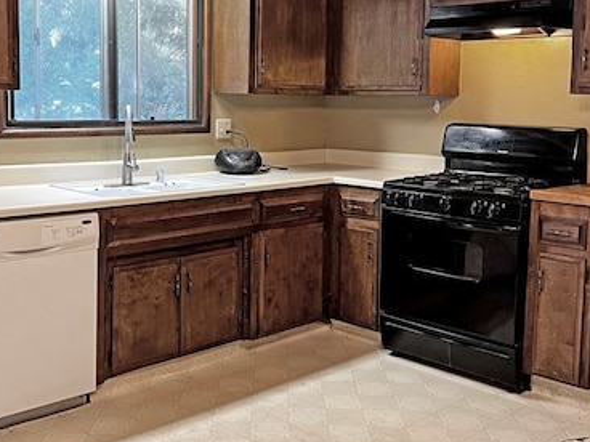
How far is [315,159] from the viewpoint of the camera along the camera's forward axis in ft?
16.5

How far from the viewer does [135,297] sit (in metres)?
3.42

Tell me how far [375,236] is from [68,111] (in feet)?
5.75

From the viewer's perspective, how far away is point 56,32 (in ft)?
11.8

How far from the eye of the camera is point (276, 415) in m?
3.25

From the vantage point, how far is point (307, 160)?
498cm

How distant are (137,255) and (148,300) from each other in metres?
0.23

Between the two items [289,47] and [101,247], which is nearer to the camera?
[101,247]

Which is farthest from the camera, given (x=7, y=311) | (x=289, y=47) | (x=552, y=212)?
(x=289, y=47)

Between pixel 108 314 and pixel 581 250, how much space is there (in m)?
2.07

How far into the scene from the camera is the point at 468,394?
3570 millimetres

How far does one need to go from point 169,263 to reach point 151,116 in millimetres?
978

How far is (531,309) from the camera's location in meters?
3.54

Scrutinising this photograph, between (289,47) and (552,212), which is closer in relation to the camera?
(552,212)

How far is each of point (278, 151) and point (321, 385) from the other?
1710mm

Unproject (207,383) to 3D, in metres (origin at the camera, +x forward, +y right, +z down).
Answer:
(3.57, -0.41, 0.76)

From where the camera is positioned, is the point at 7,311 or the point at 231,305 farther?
the point at 231,305

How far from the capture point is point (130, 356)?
3446mm

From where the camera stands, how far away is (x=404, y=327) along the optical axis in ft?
13.0

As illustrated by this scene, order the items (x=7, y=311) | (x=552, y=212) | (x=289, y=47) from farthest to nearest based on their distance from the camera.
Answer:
(x=289, y=47)
(x=552, y=212)
(x=7, y=311)

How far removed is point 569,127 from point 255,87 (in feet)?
5.45

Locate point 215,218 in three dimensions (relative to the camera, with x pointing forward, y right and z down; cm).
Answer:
(369, -39, -1)

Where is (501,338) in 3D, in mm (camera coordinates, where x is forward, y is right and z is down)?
(3609, 945, 540)
